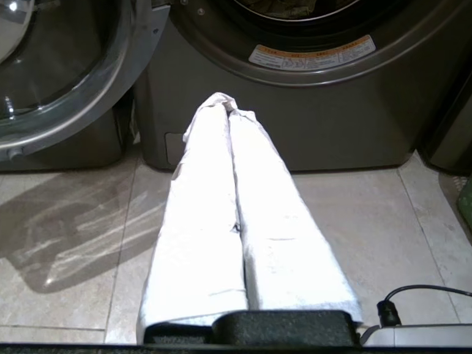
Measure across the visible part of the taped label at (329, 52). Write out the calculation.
Real span ≈ 24.6 cm
Opposite edges: (249, 60), (375, 49)
Span in pixels = √((375 − 249)² + (60 − 49)²) = 126 px
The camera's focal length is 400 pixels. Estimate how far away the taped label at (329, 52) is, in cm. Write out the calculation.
Distance from the camera = focal length × real span / span in pixels = 400 × 24.6 / 126 = 78.1 cm
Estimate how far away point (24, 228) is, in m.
0.91
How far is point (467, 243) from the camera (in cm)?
86.5
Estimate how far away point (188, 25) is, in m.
0.73
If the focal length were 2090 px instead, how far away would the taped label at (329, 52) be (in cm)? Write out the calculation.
Distance from the camera = focal length × real span / span in pixels = 2090 × 24.6 / 126 = 408.0 cm
